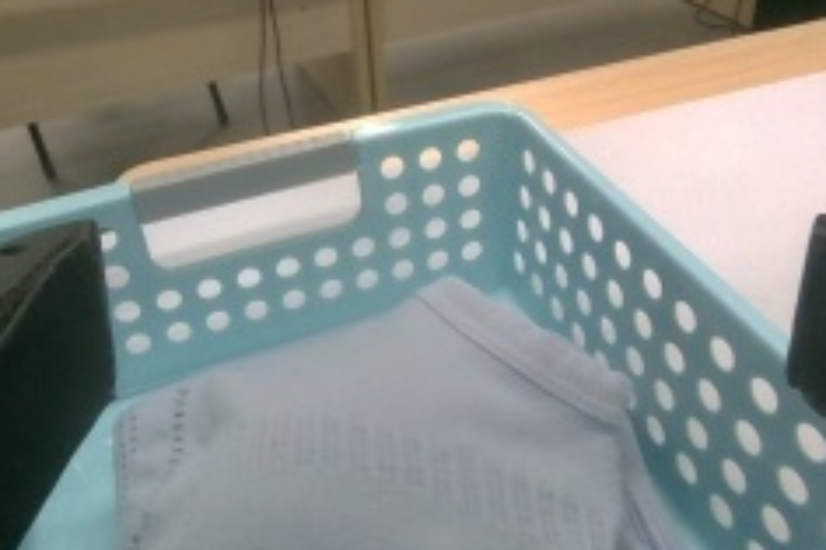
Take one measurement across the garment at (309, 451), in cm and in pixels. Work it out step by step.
Physical size ≈ 14.8 cm
Endpoints: (117, 451), (635, 451)
Apparent size = 635 - 117 = 518 px
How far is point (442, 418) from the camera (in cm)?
19.3
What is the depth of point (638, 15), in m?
2.173
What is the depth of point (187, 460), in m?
0.207
